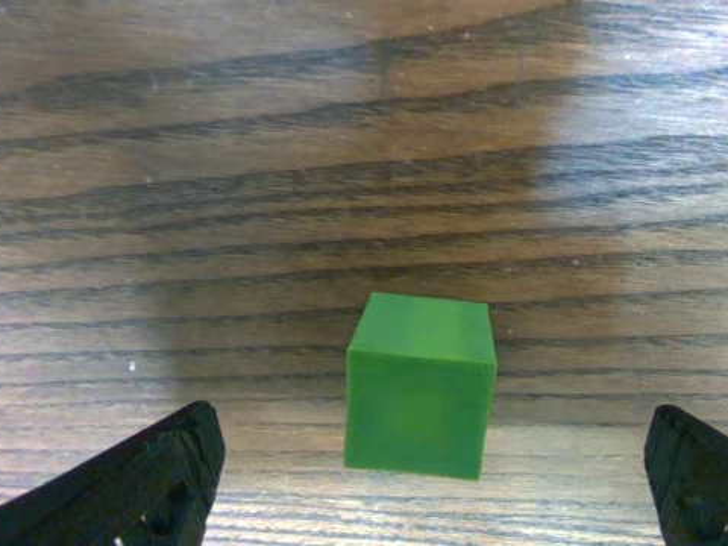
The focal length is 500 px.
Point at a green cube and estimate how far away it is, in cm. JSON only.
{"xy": [419, 385], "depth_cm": 8.6}
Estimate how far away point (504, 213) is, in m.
0.102
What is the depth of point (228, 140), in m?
0.098
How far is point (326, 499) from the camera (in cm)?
12.9
